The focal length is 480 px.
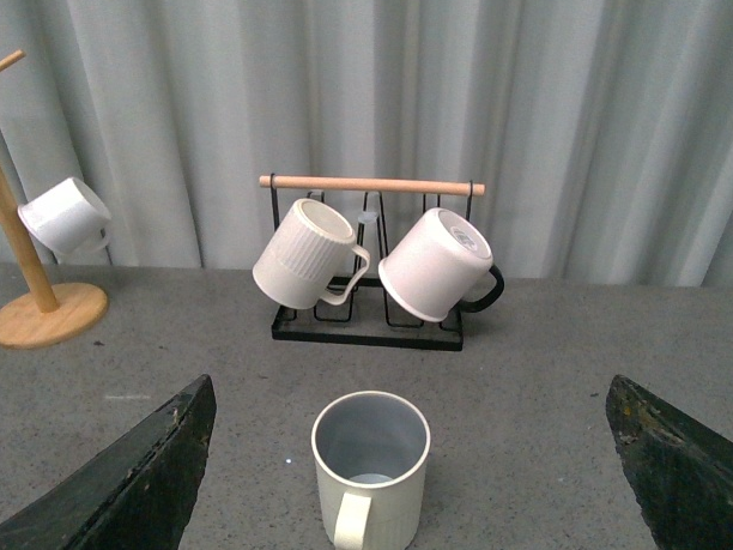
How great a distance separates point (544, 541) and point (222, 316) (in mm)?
433

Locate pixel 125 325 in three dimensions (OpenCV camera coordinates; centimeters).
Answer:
(-30.4, 6.3, 59.3)

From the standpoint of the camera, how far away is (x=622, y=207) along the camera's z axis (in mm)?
650

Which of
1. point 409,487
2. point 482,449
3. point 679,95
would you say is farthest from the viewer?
point 679,95

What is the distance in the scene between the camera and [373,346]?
1.833ft

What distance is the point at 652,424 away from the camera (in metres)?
0.084

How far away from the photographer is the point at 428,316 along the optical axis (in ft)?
1.638

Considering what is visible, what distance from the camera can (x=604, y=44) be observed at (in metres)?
0.552

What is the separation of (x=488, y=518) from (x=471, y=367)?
182 millimetres

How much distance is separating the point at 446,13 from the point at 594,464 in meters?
0.503

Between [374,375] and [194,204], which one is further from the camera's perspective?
[194,204]

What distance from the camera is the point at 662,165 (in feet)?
1.992

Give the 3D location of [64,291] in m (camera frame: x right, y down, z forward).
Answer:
(-0.412, 0.023, 0.640)

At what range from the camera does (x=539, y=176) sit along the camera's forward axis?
25.23 inches

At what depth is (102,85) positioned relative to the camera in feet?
1.852

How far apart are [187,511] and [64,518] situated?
0.095ft

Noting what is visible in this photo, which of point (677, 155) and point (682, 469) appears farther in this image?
point (677, 155)

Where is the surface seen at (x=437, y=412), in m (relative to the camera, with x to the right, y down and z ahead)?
(0.070, 0.137, 0.471)

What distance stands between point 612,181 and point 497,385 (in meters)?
0.345

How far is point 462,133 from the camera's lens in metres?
0.609

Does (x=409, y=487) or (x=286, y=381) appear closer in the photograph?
(x=409, y=487)

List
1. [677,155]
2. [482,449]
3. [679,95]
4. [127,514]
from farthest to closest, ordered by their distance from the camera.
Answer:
[677,155] → [679,95] → [482,449] → [127,514]

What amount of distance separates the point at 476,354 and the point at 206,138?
44.0 centimetres
